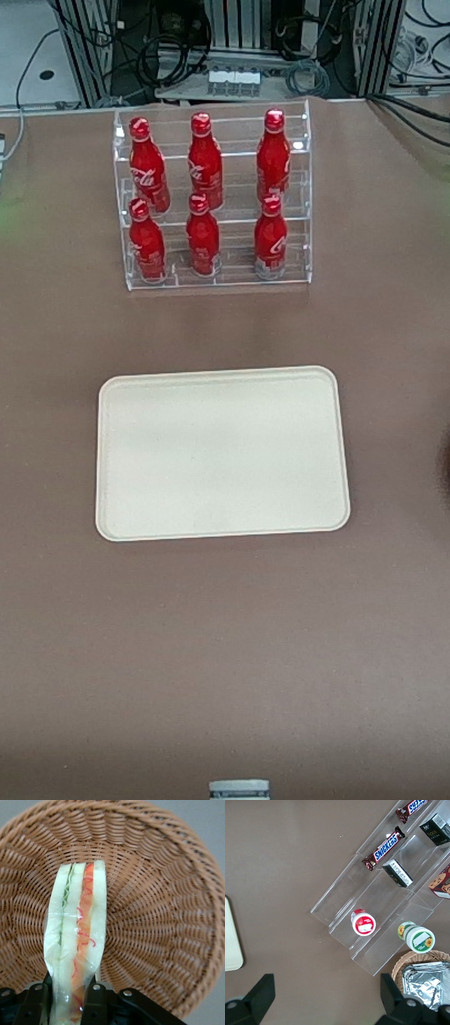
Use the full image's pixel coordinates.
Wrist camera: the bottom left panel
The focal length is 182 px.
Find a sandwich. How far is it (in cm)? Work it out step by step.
Position in the image: (75, 941)
Opposite edges: (44, 941), (104, 943)
Span in the image = sqrt((104 - 44)**2 + (943 - 941)**2) = 60 px
Real span ~ 4.9 cm
Depth = focal length * real span / span in the image = 182 * 4.9 / 60 = 14.9 cm
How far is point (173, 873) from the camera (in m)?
0.201
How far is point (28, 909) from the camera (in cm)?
24.5
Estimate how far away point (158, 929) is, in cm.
22.9
